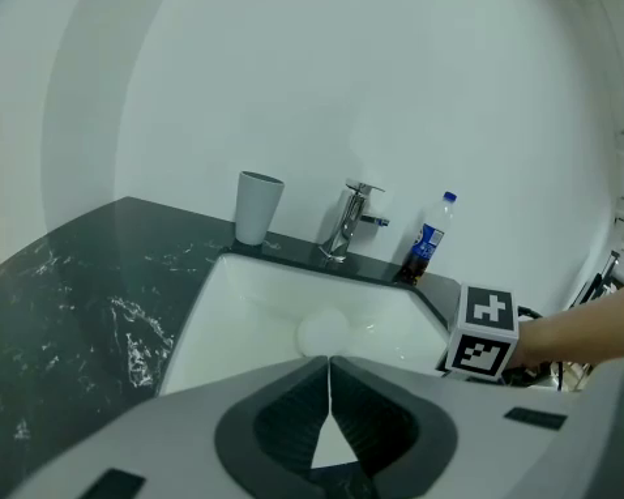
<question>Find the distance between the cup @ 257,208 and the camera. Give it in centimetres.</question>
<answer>Approximately 35.2 cm</answer>
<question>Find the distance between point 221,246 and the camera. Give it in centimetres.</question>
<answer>Approximately 36.2 cm</answer>
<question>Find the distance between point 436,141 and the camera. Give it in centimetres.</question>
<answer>Approximately 43.3 cm</answer>
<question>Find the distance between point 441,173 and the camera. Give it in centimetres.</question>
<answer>Approximately 47.5 cm</answer>
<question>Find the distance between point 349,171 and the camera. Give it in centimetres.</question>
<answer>Approximately 45.4 cm</answer>
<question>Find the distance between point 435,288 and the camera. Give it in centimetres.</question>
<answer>Approximately 54.1 cm</answer>
